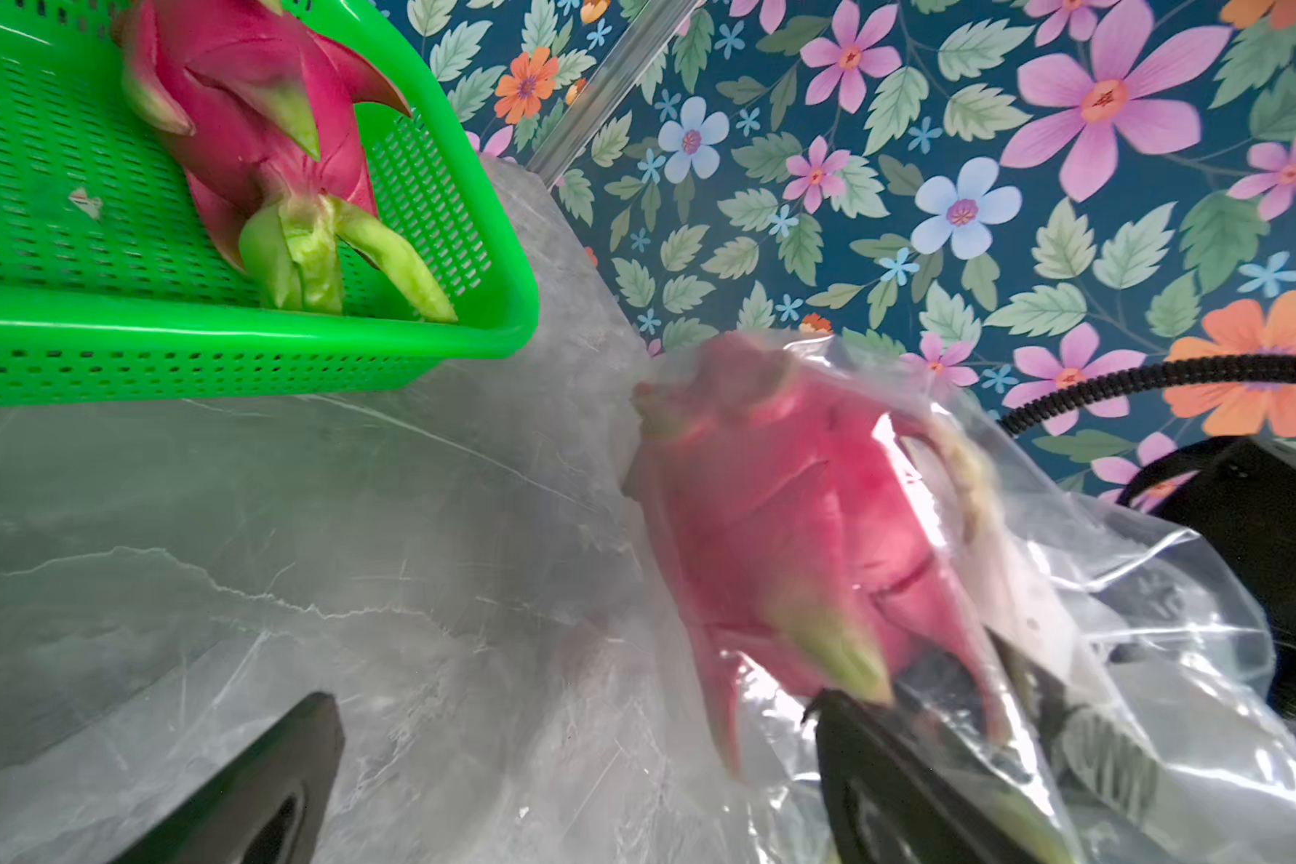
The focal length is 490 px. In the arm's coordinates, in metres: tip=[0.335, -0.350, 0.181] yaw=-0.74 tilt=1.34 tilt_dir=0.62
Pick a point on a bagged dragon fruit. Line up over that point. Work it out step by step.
Bagged dragon fruit: at (877, 561)
Where the gripper would land: (290, 834)
Error right in the picture ≈ 0.076 m
Error up in the picture ≈ 0.044 m
Picture right, in the arm's axes = (cos(yaw), sin(yaw)) = (cos(-0.74), sin(-0.74)) = (0.738, -0.674)
Picture up, in the arm's axes = (-sin(yaw), cos(yaw)) = (0.674, 0.738)
Move = error right × picture right + error up × picture up = 0.076 × (0.738, -0.674) + 0.044 × (0.674, 0.738) = (0.086, -0.019) m
Goal = tip + move = (0.335, -0.350) + (0.086, -0.019) = (0.421, -0.369) m
Length of the move = √(0.086² + (-0.019)²) = 0.088 m
Already lined up (within 0.02 m)? 0.088 ≥ 0.02, so no
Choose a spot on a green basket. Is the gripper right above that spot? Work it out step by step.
Green basket: at (67, 201)
Where the gripper would land: (290, 834)
Error right in the picture ≈ -0.193 m
Error up in the picture ≈ 0.202 m
Picture right, in the arm's axes = (cos(yaw), sin(yaw)) = (cos(-0.74), sin(-0.74)) = (0.738, -0.674)
Picture up, in the arm's axes = (-sin(yaw), cos(yaw)) = (0.674, 0.738)
Move = error right × picture right + error up × picture up = -0.193 × (0.738, -0.674) + 0.202 × (0.674, 0.738) = (-0.006, 0.279) m
Goal = tip + move = (0.335, -0.350) + (-0.006, 0.279) = (0.329, -0.071) m
Length of the move = √((-0.006)² + 0.279²) = 0.279 m
Lined up (within 0.02 m)? 0.279 ≥ 0.02, so no
